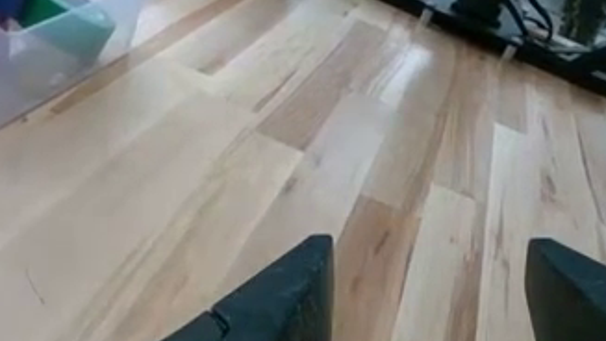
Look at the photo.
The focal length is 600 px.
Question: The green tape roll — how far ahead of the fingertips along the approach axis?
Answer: The forward offset of the green tape roll from the gripper's fingertips along the tool axis is 0.262 m.

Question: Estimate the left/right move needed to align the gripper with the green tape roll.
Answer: Measured left/right from the fingertips, the green tape roll sits 0.190 m to the left.

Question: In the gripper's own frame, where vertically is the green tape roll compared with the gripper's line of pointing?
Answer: In the wrist camera image, the vertical offset of the green tape roll from the gripper's pointing line is 0.016 m up.

